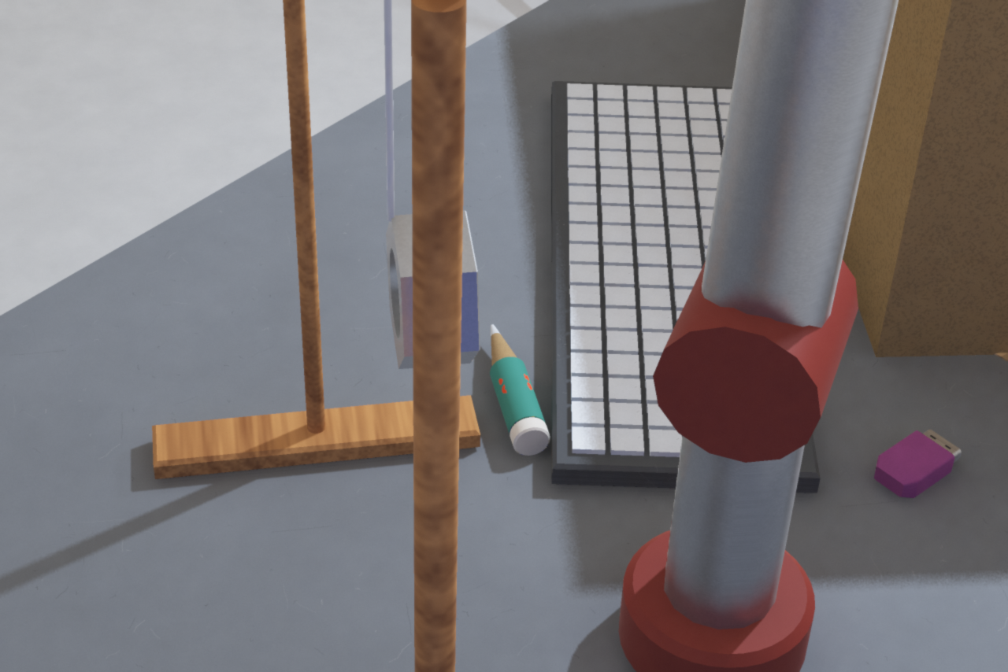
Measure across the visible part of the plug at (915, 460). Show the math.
Actual size ≈ 2.7 cm
Endpoints: (901, 440), (932, 485)
Apparent size = √((932 − 901)² + (485 − 440)²) = 55 px
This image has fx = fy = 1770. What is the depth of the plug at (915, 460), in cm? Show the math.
Depth = focal length × actual size / apparent size = 1770 × 2.7 / 55 = 86.9 cm
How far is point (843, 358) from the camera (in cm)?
94.7
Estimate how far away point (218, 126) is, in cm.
219.9
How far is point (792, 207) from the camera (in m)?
0.611
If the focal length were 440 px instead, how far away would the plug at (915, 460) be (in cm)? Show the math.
Depth = focal length × actual size / apparent size = 440 × 2.7 / 55 = 21.6 cm
